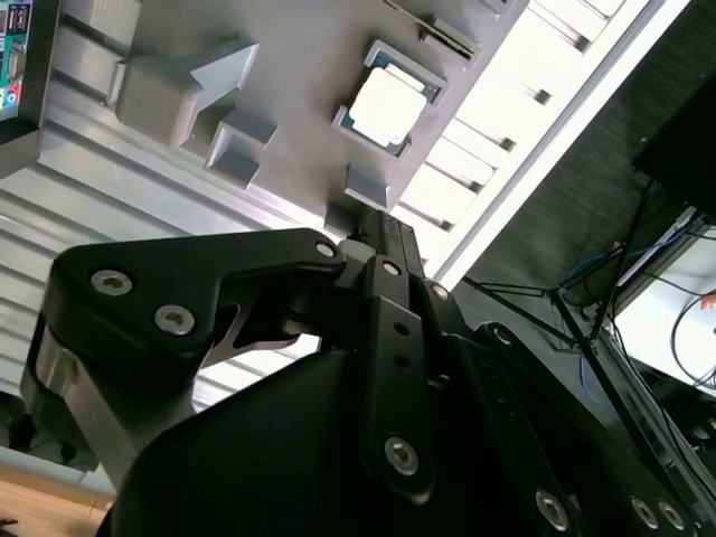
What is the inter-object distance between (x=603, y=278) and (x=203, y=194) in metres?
1.26

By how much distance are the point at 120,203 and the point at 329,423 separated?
1.188ft

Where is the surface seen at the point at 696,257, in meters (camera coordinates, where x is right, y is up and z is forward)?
(0.904, 0.023, 1.165)

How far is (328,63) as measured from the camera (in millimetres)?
301

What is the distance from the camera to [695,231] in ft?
3.35

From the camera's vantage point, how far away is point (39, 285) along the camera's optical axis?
41.5 centimetres

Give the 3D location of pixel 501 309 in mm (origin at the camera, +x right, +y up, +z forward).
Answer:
(483, -143, 1473)

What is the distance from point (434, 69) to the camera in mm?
300

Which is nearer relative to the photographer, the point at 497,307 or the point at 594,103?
the point at 594,103

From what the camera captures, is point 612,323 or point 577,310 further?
point 577,310

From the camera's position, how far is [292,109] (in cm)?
31.8

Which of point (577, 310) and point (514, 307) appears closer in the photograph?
point (514, 307)

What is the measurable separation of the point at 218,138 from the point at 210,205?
87 millimetres

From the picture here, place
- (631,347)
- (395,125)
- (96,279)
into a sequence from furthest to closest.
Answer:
(631,347), (395,125), (96,279)

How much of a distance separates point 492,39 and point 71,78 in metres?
0.30

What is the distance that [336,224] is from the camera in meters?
0.34

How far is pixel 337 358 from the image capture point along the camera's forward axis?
8.5 cm

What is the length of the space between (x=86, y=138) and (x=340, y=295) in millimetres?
326

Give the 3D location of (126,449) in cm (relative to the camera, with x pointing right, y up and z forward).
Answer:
(-3.3, -2.6, 6.3)

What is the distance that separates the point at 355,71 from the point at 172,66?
147 millimetres

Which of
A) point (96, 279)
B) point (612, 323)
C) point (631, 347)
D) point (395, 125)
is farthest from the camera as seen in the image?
point (631, 347)

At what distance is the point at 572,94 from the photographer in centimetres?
31.3

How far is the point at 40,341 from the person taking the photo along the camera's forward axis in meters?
0.08
